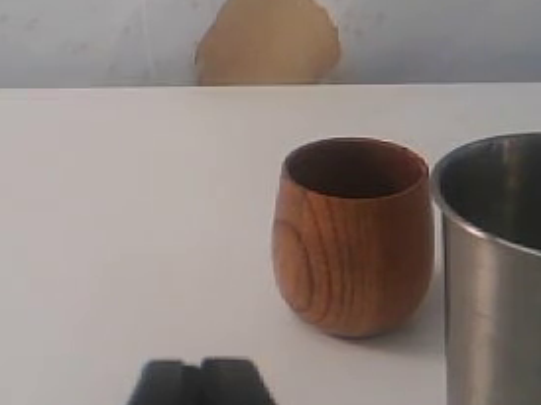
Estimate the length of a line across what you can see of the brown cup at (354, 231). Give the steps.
True size ≈ 9.1 cm
Opposite edges: (354, 138), (354, 337)
Size in the image = 337 - 138 = 199 px
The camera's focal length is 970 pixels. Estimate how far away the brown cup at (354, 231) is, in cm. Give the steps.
Distance = focal length × true size / size in the image = 970 × 9.1 / 199 = 44.4 cm
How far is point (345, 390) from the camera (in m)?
0.414
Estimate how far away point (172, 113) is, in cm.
69.1
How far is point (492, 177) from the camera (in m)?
0.348
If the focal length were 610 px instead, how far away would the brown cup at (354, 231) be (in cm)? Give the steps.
Distance = focal length × true size / size in the image = 610 × 9.1 / 199 = 27.9 cm
